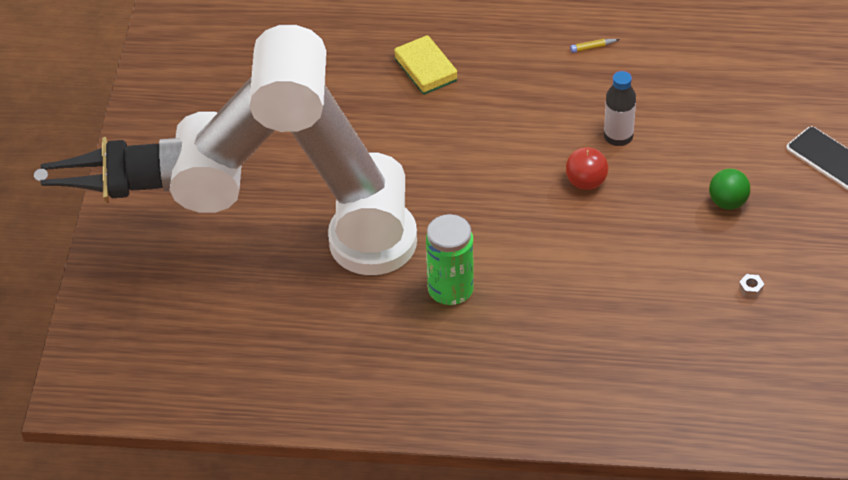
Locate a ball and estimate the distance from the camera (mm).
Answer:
[729,189], 3318 mm

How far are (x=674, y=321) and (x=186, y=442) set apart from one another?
776mm

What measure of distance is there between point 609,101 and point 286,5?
0.663 m

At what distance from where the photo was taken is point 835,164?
3414mm

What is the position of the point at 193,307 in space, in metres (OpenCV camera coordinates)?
(-0.364, 0.107, 3.264)

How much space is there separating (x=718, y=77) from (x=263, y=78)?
0.934 meters

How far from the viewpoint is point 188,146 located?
3.190m

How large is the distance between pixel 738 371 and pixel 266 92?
2.738 ft

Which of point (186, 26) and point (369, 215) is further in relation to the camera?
point (186, 26)

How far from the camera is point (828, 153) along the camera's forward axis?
11.255 feet

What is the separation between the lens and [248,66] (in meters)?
3.614

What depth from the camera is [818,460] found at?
9.982ft

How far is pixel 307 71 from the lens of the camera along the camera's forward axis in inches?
118.36

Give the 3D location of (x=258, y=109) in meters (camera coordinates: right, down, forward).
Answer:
(-0.242, -0.191, 3.025)

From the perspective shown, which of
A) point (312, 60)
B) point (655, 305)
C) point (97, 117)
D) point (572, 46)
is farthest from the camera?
point (97, 117)

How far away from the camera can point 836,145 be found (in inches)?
135.50

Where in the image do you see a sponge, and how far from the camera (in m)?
(425, 65), 3.566 m

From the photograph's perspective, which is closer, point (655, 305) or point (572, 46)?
point (655, 305)

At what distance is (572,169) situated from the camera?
11.047 feet
